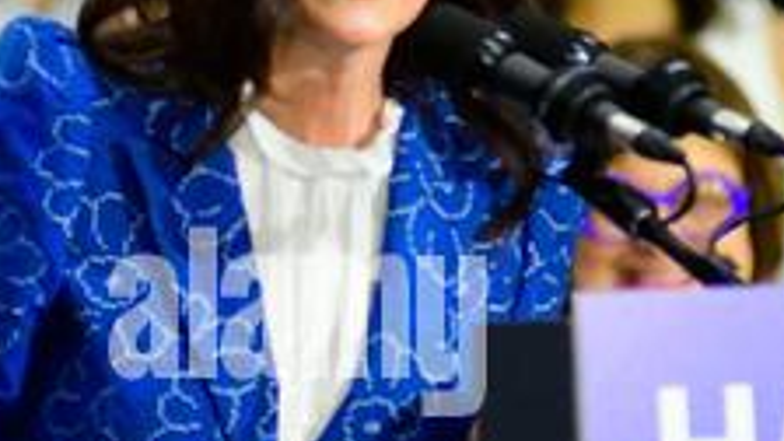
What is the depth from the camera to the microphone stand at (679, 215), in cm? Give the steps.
Opposite edges: (577, 243), (751, 243)
Actual size parallel to the image plane ≈ 11.3 cm
Size in pixels = 751 - 577 = 174 px
Focal length ≈ 6650 px
Depth = focal length * actual size / size in pixels = 6650 * 11.3 / 174 = 431.9 cm
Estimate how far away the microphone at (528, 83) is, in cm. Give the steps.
Opposite edges: (416, 21), (674, 155)
Actual size parallel to the image plane ≈ 19.2 cm
Size in pixels = sqrt((674 - 416)^2 + (155 - 21)^2) = 291 px
Depth = focal length * actual size / size in pixels = 6650 * 19.2 / 291 = 438.8 cm
